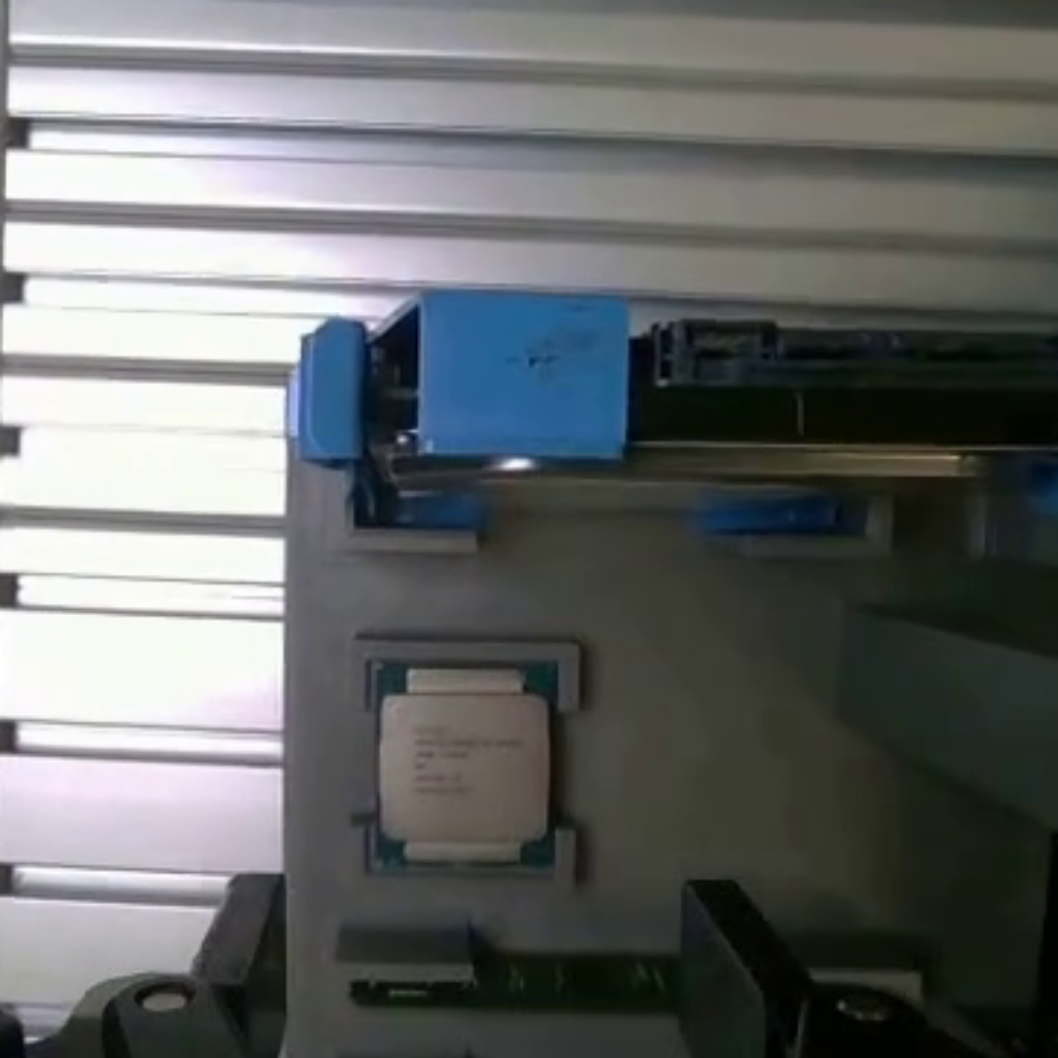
For the cpu, the width is forty-three millimetres.
In the real scene, the hard drive at column 770, row 398 and the cpu at column 463, row 758 are separated by one hundred fifty-nine millimetres, point to point.
